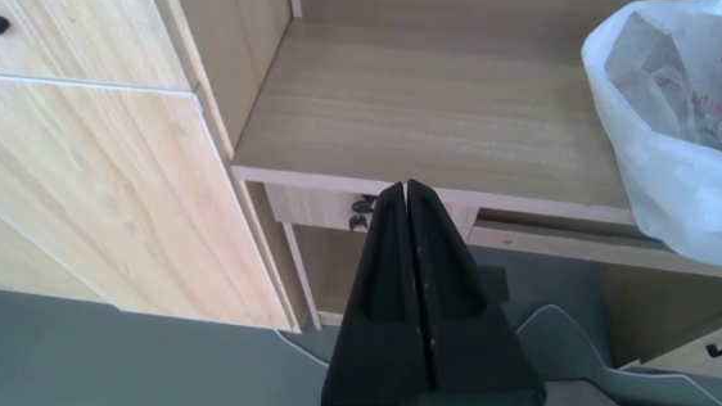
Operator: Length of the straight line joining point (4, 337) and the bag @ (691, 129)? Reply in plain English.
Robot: The distance is about 155.4 centimeters.
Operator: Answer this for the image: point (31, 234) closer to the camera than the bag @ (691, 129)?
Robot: no
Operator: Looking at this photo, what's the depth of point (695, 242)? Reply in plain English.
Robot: About 43.8 centimeters from the camera.
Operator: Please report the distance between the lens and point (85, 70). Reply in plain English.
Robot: Around 41.7 centimeters.
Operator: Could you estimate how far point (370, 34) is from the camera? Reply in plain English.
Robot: Maybe 67.2 centimeters.
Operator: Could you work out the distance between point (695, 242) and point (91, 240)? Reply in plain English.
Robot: ~86.2 centimeters
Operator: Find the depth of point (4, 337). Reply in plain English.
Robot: 110.6 centimeters or so.
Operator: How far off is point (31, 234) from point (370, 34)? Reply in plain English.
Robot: About 66.6 centimeters.
